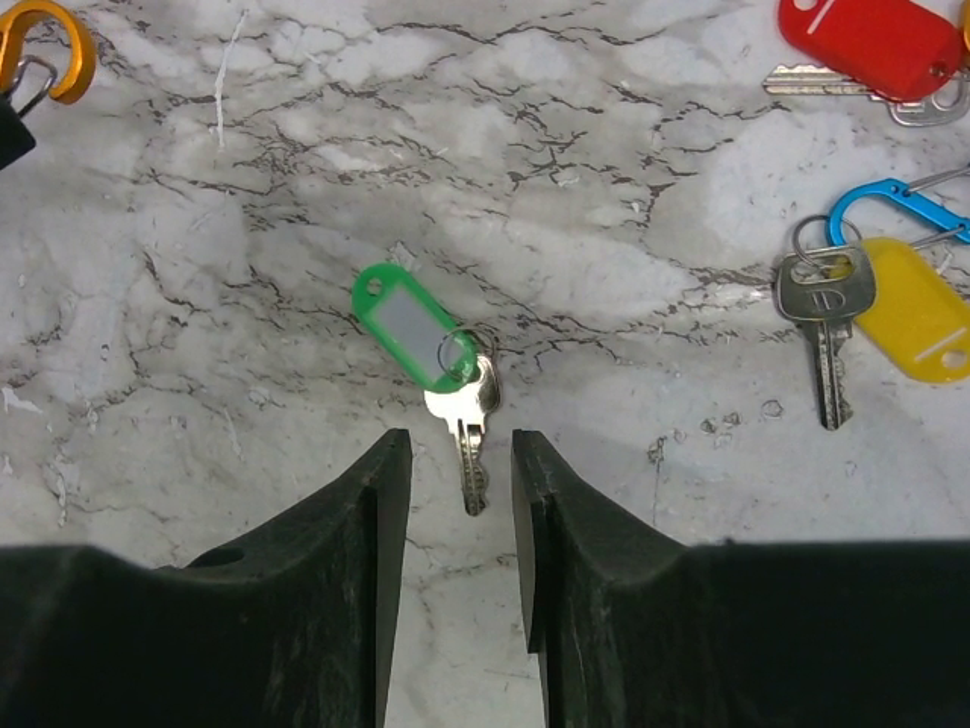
If pixels are streamed from the bottom row upward, does the blue clip arrive after the yellow-tagged key seen at (917,322)?
Answer:
yes
Which way could the green-tagged key seen at (396,310) slide in the image and risk hitting the blue clip, right or left?
Answer:
right
In the camera's view, should the gripper head left or right to get from the blue clip to the green-tagged key seen at (396,310)?
Answer:
left
If the robot collected items in top-down order as shown in the photo, which of the blue clip or the yellow-tagged key seen at (917,322) would be collected later?
Answer:
the yellow-tagged key
